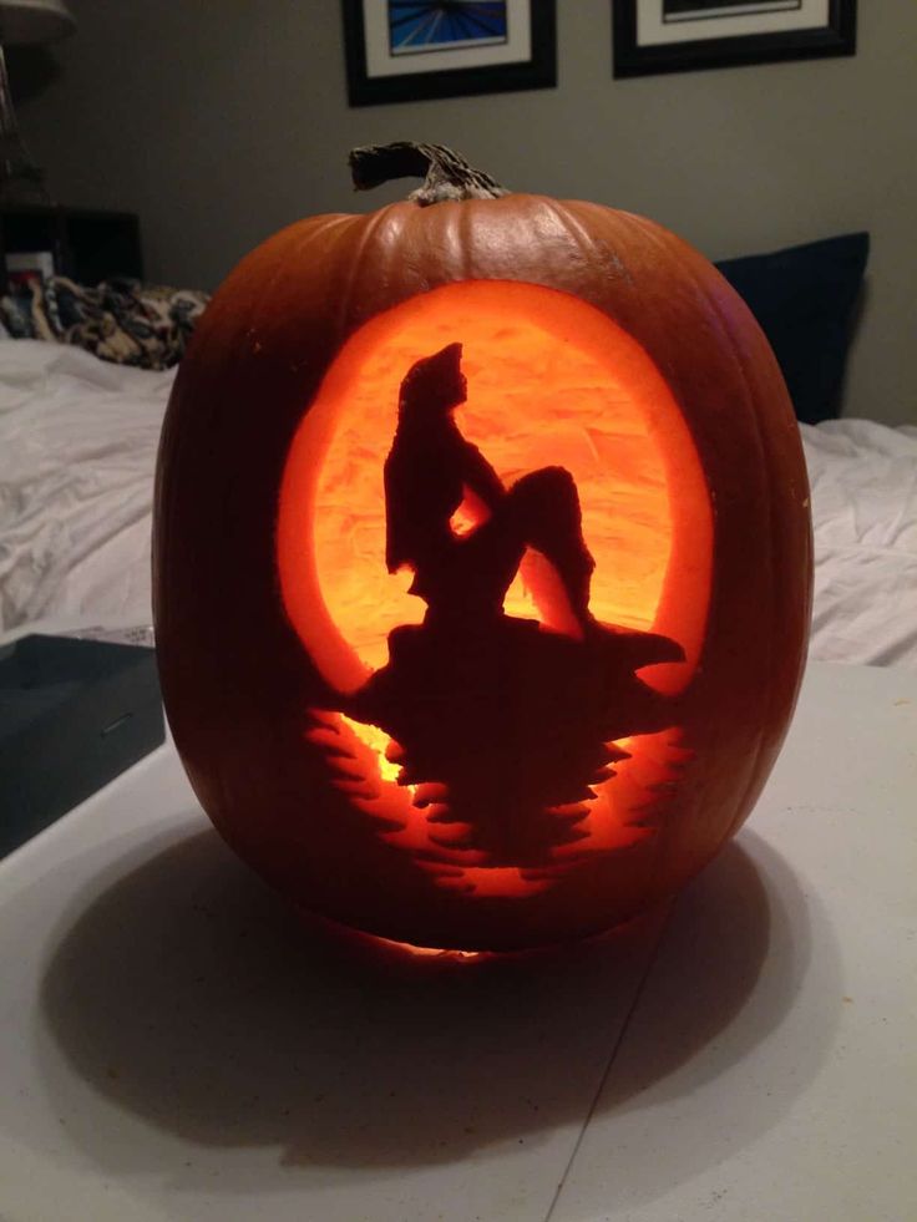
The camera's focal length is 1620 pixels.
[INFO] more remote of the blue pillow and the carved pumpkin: blue pillow
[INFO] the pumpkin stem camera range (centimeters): 75.0
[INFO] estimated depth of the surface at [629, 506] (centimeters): 67.5
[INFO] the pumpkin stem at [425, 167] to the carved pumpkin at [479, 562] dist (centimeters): 21.5
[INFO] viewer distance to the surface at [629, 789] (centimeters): 67.9
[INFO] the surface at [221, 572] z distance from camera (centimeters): 67.9
